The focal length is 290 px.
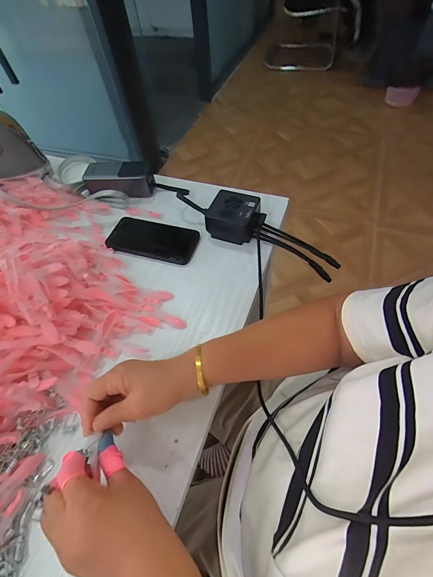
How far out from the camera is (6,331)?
1.225 ft

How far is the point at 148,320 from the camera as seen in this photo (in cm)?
42.3

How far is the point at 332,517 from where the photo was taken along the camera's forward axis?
0.216 m

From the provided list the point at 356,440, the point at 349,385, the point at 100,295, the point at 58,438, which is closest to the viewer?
the point at 356,440

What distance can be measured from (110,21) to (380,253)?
65.65 inches

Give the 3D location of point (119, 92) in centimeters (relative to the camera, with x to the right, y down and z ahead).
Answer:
(-46.7, -94.2, 139.4)

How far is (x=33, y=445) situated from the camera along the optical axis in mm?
341

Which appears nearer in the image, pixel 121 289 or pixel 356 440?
pixel 356 440

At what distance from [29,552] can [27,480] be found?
0.064 meters

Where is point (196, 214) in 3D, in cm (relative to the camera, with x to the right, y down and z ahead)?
(-3.8, -14.0, 54.8)

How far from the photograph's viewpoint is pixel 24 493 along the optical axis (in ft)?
1.028

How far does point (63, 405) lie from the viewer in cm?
36.6

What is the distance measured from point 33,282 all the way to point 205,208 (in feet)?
0.972

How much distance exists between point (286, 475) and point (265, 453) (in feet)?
0.165

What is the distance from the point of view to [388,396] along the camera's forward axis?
9.10 inches

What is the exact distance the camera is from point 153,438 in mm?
342

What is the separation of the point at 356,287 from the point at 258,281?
1.333 metres

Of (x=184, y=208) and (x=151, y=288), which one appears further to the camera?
(x=184, y=208)

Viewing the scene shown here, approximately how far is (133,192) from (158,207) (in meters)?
0.063

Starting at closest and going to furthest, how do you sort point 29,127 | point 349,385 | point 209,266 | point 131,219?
point 349,385, point 209,266, point 131,219, point 29,127

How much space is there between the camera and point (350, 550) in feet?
0.643

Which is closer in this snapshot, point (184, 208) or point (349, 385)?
point (349, 385)

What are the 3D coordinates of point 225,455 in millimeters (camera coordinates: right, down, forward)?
(17, 314, 542)
